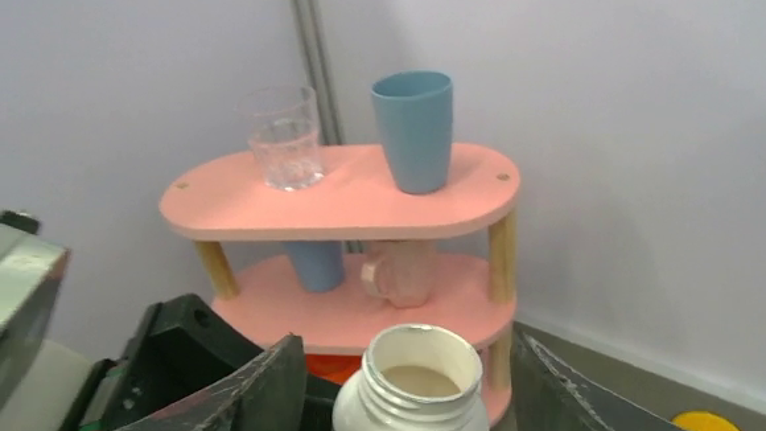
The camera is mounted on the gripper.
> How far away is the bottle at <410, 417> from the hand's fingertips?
2.0 cm
